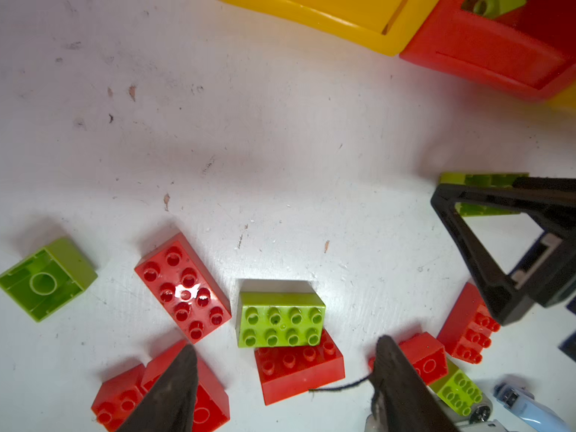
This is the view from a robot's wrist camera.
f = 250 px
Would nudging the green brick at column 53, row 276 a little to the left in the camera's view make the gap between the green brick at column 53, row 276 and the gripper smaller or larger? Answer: larger
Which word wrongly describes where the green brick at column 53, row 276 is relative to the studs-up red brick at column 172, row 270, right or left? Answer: right
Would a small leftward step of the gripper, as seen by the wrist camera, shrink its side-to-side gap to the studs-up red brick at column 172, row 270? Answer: yes
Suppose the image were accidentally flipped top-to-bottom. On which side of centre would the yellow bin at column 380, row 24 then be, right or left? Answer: right
